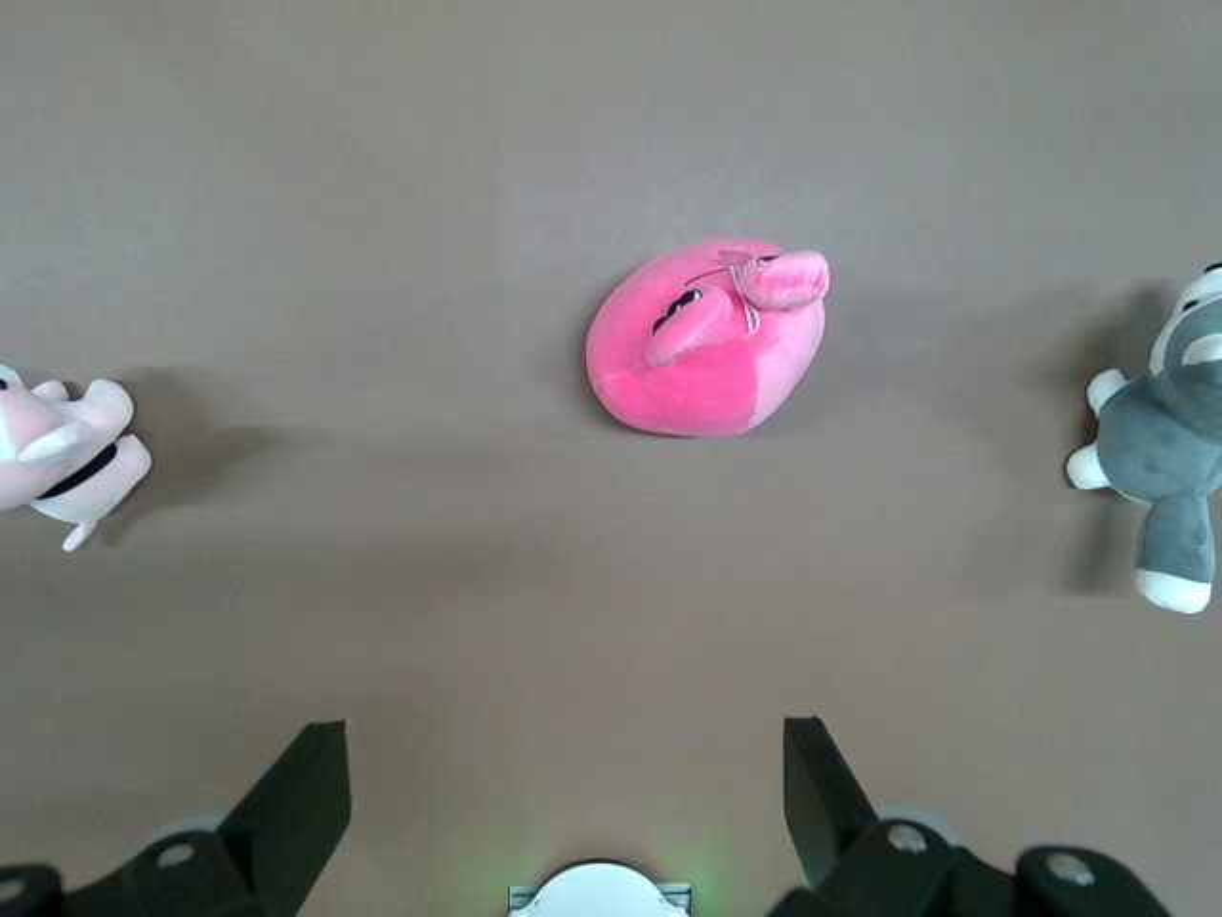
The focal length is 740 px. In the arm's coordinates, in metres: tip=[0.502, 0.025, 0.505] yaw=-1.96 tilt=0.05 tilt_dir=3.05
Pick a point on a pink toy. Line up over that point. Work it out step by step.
Pink toy: at (707, 339)
Spot straight below the gripper: (588, 434)
Gap right in the picture ≈ 0.081 m
Gap up in the picture ≈ 0.083 m
Picture right, in the arm's axes = (cos(yaw), sin(yaw)) = (cos(-1.96), sin(-1.96)) = (-0.379, -0.925)
Picture up, in the arm's axes = (-sin(yaw), cos(yaw)) = (0.925, -0.379)
Move = gap right × picture right + gap up × picture up = 0.081 × (-0.379, -0.925) + 0.083 × (0.925, -0.379) = (0.046, -0.106) m
Target = tip + move = (0.502, 0.025) + (0.046, -0.106) = (0.548, -0.081) m
Length of the move = √(0.046² + (-0.106)²) = 0.116 m
Lined up already (within 0.02 m)? 0.116 ≥ 0.02, so no
